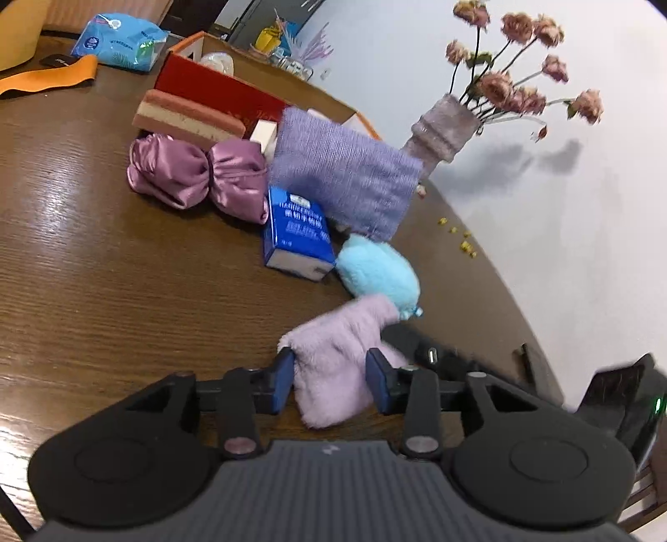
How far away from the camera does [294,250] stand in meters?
0.220

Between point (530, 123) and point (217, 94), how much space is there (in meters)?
0.846

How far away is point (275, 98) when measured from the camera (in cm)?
28.1

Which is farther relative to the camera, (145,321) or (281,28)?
(281,28)

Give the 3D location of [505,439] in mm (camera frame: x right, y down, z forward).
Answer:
(39, 36, 55)

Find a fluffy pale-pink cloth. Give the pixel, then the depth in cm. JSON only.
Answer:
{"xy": [334, 355], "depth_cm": 15.3}

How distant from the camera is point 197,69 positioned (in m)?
0.232

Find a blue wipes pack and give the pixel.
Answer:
[121, 42]

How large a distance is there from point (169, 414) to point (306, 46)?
8.930ft

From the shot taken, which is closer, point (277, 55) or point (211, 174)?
point (211, 174)

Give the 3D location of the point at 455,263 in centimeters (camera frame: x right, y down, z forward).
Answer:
(21.6, -2.6, 51.8)

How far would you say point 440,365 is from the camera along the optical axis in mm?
144

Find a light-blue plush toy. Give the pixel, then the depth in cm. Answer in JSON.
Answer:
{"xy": [377, 271], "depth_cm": 25.8}

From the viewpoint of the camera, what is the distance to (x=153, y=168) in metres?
0.168

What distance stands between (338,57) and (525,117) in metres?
1.387

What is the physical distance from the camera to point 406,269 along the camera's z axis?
0.926 feet

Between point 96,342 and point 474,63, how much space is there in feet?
2.453

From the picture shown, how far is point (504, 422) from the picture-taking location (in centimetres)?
6.2

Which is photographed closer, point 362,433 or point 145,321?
point 145,321

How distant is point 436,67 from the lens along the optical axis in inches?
39.59

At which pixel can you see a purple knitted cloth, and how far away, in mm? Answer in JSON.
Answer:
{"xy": [346, 171], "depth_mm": 260}

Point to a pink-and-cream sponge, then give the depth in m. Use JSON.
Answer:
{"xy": [188, 117], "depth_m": 0.214}

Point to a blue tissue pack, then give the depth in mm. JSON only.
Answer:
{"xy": [296, 234], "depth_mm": 229}
